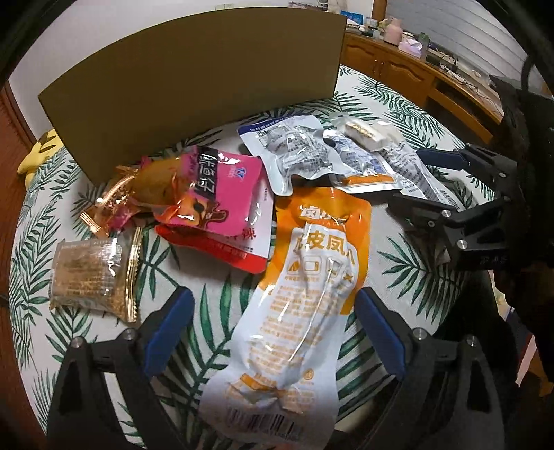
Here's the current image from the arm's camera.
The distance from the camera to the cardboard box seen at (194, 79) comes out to 140 millimetres.
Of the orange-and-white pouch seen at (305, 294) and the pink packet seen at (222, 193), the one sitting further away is the pink packet.
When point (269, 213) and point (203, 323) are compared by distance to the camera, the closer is point (203, 323).
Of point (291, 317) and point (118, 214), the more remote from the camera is point (118, 214).
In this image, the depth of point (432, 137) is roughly 219 millimetres.
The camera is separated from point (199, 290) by 118 millimetres.
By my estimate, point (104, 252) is 105 millimetres from the camera.
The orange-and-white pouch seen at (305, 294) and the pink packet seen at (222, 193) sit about 76 millimetres from each other.
